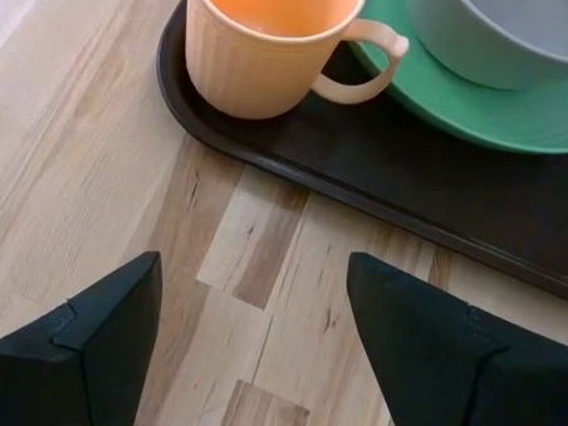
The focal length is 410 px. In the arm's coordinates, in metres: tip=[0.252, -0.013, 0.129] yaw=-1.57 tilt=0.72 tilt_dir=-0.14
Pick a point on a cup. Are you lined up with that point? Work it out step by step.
Cup: at (269, 19)
Spot straight below the gripper: (213, 318)
Gap right in the image ≈ 0.030 m
Gap up in the image ≈ 0.186 m
Image right, in the arm's axes = (cos(yaw), sin(yaw)) = (cos(-1.57), sin(-1.57)) = (0.001, -1.000)
Image up, in the arm's axes = (-sin(yaw), cos(yaw)) = (1.000, 0.001)
Move = gap right × image right + gap up × image up = 0.030 × (0.001, -1.000) + 0.186 × (1.000, 0.001) = (0.186, -0.030) m
Goal = tip + move = (0.252, -0.013) + (0.186, -0.030) = (0.438, -0.043) m
Distance to move = √(0.186² + (-0.030)²) = 0.188 m
Lined up (within 0.02 m)? 0.188 ≥ 0.02, so no
